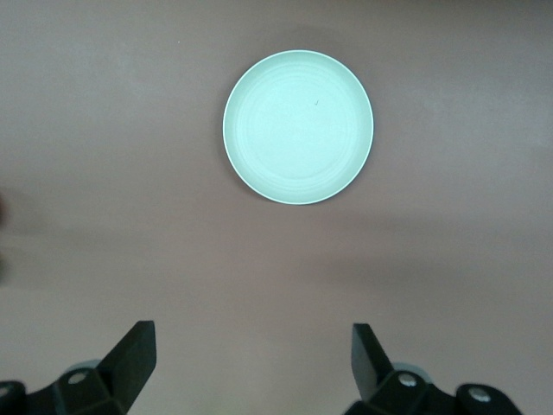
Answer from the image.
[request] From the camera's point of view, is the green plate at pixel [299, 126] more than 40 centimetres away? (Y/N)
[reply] Y
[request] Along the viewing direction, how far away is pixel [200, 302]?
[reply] 58.6 centimetres
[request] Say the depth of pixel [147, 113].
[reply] 51.6 centimetres
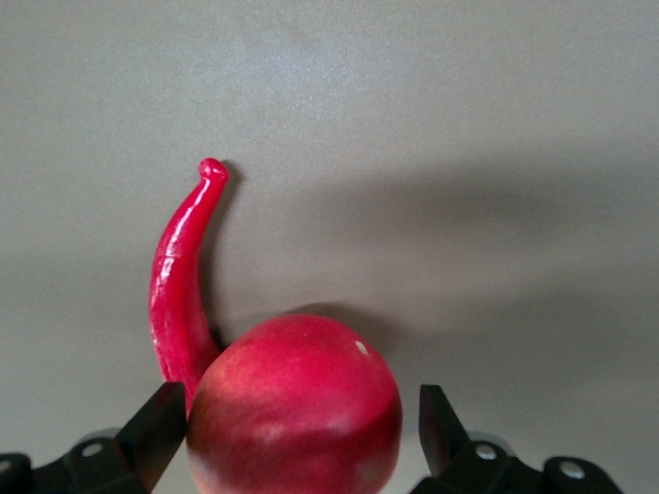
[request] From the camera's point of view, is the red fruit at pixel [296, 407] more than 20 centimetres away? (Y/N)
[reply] N
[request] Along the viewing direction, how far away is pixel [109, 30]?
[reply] 16.3 centimetres
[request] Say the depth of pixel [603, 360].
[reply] 16.9 centimetres
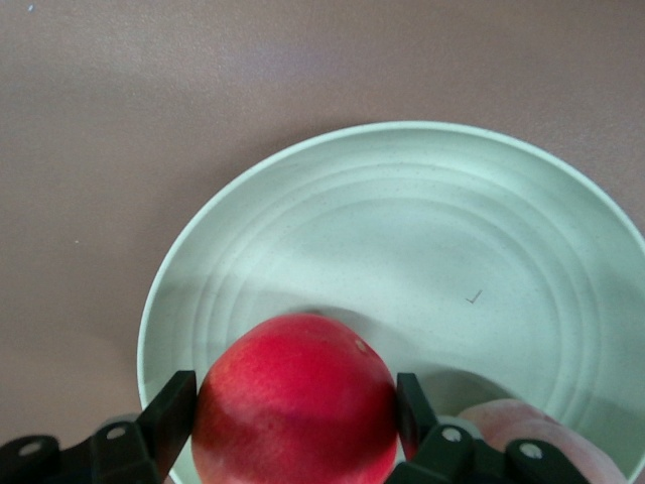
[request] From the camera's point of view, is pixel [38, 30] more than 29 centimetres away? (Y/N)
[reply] N
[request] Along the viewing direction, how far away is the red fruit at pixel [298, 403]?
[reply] 12.6 centimetres
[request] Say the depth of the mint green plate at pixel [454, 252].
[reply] 16.9 centimetres
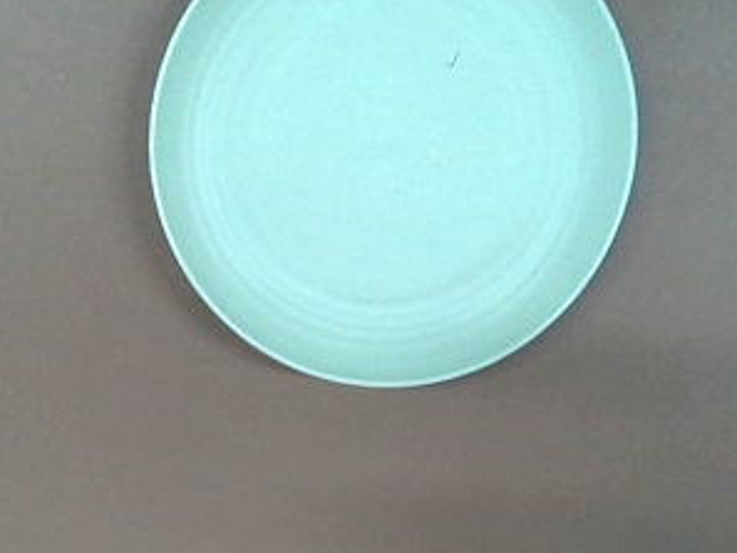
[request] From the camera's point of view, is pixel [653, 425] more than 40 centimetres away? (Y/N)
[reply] Y
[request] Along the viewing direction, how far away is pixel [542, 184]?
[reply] 48.3 centimetres
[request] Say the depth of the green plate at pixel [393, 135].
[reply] 47.6 centimetres
